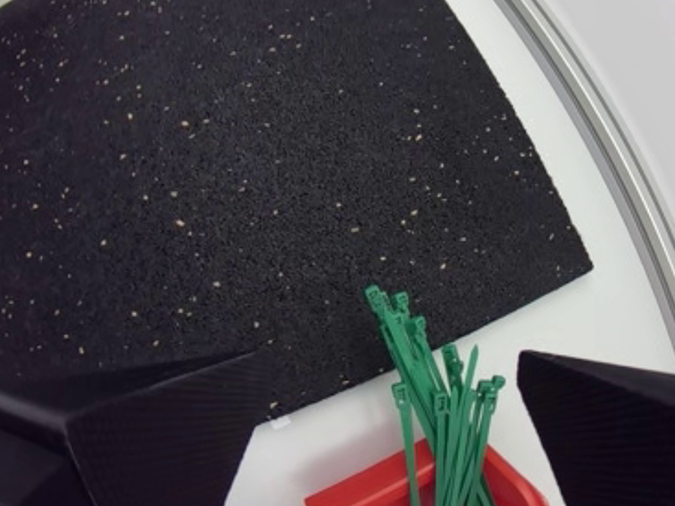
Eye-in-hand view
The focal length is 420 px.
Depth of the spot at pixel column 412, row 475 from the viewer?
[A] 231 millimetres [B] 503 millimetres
[A]
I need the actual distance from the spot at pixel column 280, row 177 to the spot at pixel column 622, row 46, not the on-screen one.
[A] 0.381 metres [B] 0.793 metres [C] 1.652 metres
[A]
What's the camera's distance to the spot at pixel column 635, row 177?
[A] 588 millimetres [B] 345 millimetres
[B]
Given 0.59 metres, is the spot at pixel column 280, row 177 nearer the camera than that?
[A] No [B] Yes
[B]
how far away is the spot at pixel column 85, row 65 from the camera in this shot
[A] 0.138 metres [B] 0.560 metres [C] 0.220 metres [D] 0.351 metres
[D]
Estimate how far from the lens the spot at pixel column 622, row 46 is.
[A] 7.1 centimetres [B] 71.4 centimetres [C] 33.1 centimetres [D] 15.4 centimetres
[C]
